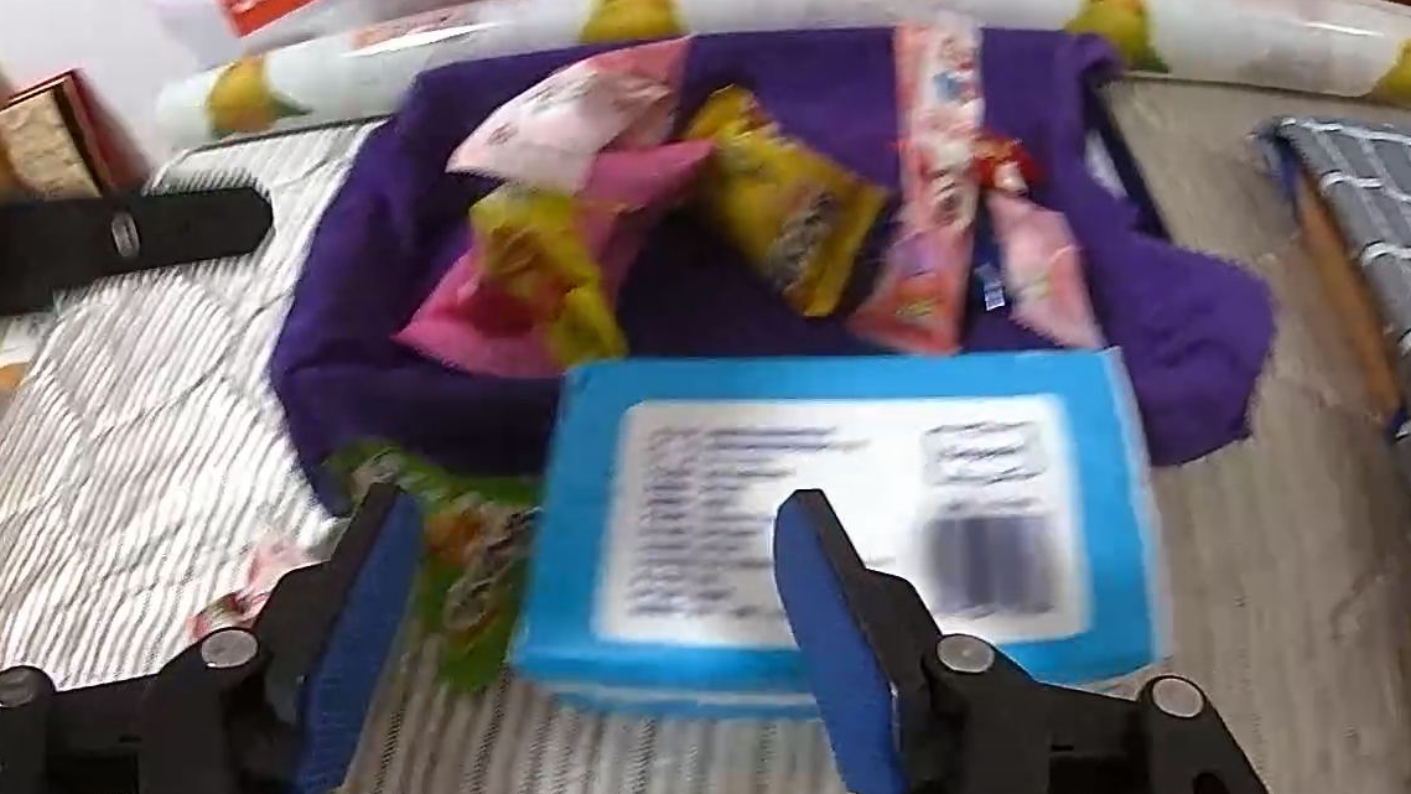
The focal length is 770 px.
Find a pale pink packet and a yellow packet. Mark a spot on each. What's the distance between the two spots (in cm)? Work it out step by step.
Pale pink packet: at (616, 98), depth ≈ 27.1 cm
Yellow packet: at (774, 198), depth ≈ 26.7 cm
Difference across the image ≈ 6.8 cm
Depth difference = 27.1 − 26.7 = 0.4 cm
Total distance = √(difference across the image² + depth difference²) = √(6.8² + 0.4²) = 6.8 cm
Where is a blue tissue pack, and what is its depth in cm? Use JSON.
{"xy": [987, 478], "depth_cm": 16.3}
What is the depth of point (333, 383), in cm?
25.7
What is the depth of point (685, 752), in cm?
18.9
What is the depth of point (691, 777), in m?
0.184
